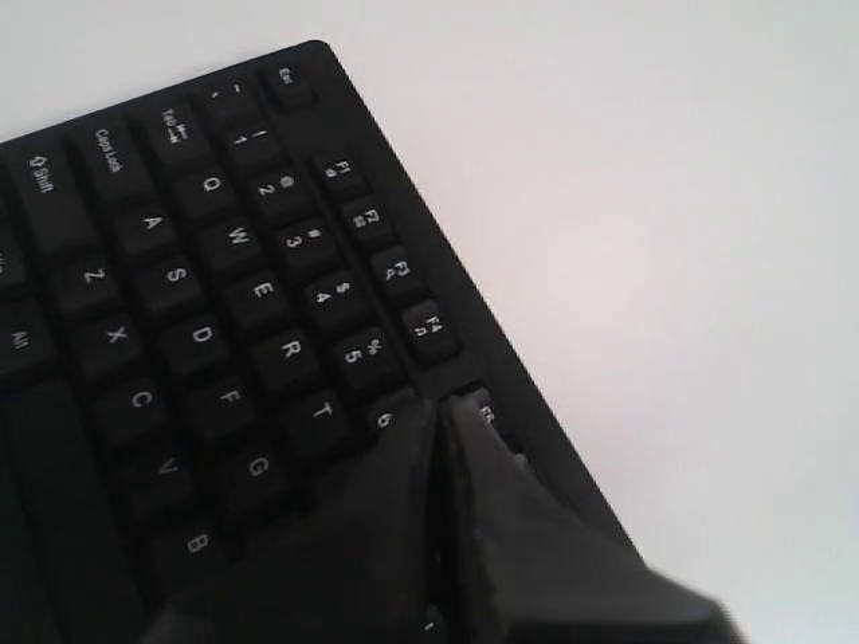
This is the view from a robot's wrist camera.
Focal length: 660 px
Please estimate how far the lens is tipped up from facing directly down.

23 deg

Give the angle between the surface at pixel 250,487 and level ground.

2 deg

